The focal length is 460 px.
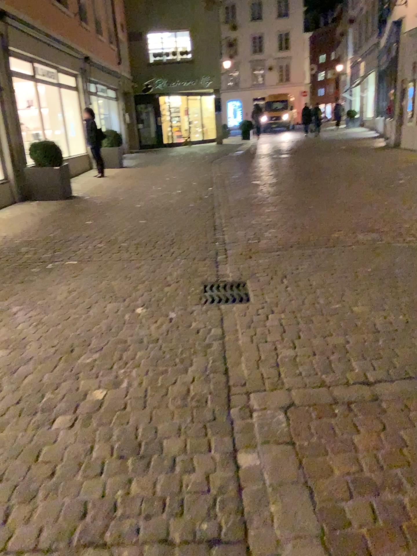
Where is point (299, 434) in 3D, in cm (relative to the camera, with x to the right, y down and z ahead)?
(40, 71, 201)

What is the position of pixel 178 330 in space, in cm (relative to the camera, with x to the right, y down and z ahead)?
(-20, 39, 309)

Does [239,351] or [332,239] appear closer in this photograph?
[239,351]

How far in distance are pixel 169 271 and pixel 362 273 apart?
66.9 inches

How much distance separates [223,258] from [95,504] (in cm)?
307

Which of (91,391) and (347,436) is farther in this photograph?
(91,391)

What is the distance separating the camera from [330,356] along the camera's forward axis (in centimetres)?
263

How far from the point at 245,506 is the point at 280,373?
3.02 feet

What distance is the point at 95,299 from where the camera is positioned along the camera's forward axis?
3635 mm

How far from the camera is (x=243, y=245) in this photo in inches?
193

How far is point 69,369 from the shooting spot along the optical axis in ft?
8.56

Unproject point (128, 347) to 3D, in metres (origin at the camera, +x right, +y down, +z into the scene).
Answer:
(-0.49, 0.47, 2.86)

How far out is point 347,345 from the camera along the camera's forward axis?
2.74 meters

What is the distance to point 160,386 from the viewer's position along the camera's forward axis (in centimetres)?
241

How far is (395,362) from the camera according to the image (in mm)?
2531

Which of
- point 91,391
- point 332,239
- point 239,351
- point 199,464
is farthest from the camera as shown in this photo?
point 332,239

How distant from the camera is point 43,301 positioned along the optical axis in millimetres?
3605

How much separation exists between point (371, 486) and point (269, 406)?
2.04 ft

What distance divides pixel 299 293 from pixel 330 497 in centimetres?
204

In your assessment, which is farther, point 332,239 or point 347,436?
point 332,239

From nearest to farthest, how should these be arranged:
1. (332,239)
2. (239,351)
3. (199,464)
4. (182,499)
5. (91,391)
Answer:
(182,499)
(199,464)
(91,391)
(239,351)
(332,239)

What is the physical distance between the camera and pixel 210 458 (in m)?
1.90

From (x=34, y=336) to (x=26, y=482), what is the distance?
1.36m
